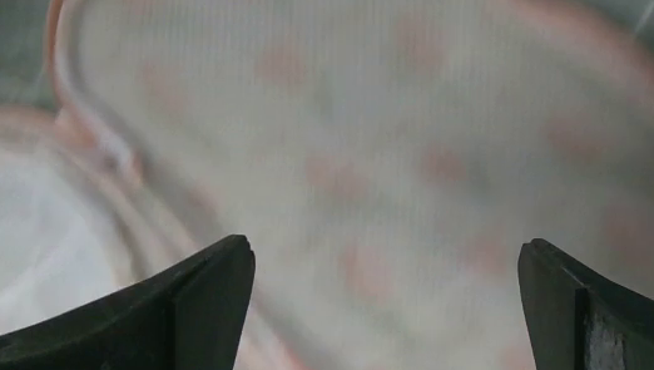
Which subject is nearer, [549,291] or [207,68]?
[549,291]

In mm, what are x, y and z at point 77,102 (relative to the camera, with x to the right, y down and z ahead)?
(-119, -40, 280)

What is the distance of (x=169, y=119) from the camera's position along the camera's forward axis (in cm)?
26.7

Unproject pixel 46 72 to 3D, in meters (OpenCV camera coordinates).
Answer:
(-0.135, -0.055, 0.285)

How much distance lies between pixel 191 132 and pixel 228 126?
0.062 ft

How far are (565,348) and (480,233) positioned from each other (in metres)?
0.130

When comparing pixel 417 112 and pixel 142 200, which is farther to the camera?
pixel 142 200

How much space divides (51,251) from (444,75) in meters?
0.206

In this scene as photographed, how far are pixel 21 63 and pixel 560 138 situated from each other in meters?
0.259

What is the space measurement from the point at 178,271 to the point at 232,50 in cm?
16.1

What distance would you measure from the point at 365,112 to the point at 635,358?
183 millimetres

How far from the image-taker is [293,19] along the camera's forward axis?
250 mm

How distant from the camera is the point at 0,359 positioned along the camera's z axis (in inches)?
2.85

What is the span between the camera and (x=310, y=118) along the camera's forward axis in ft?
0.814

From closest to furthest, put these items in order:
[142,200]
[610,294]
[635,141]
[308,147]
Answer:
1. [610,294]
2. [635,141]
3. [308,147]
4. [142,200]

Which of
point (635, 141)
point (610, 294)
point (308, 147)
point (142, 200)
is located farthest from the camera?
point (142, 200)

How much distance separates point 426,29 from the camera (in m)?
0.234

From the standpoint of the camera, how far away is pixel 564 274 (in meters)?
0.103

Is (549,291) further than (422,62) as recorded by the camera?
No

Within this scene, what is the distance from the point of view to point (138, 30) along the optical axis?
271 millimetres

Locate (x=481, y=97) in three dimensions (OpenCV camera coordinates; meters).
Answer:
(0.067, -0.038, 0.227)

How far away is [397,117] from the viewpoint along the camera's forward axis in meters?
0.237

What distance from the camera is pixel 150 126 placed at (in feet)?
0.884
